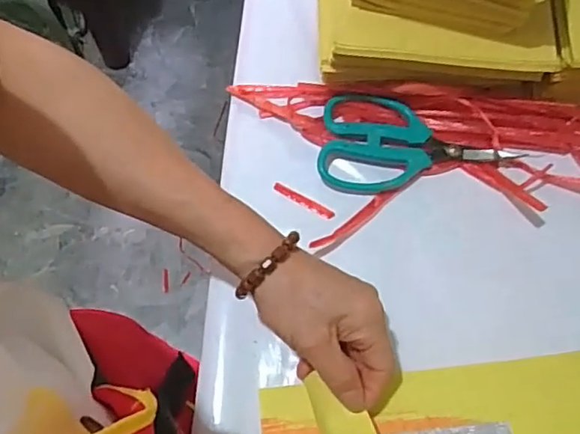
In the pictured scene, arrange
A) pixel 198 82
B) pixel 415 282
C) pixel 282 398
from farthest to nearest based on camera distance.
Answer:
pixel 198 82
pixel 415 282
pixel 282 398

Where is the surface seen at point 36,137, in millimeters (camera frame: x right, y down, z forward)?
(-139, -44, 315)

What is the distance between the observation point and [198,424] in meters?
0.386

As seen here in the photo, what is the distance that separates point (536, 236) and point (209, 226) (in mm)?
255

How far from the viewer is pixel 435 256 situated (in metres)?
0.433

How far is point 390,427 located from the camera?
36.9cm

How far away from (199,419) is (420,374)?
0.150 metres

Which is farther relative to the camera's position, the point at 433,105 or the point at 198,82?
the point at 198,82

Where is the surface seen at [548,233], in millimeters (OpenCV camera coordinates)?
(194, 13, 433)

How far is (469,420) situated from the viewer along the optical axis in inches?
14.62

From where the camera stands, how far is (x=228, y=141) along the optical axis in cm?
47.6

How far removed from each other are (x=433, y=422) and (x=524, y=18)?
0.909 feet

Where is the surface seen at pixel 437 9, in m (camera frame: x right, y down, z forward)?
(0.104, -0.146, 0.403)

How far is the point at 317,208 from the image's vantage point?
0.440 m

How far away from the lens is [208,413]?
390mm

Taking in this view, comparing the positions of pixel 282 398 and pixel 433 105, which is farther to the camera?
pixel 433 105

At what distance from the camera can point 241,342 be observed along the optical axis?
40.5cm

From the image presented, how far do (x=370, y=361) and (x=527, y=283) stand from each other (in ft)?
0.515

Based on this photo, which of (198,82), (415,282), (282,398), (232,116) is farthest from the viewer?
(198,82)

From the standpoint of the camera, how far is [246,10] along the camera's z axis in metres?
0.549

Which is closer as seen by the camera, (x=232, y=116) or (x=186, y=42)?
(x=232, y=116)

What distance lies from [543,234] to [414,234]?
97 mm

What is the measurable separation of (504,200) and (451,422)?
172 mm
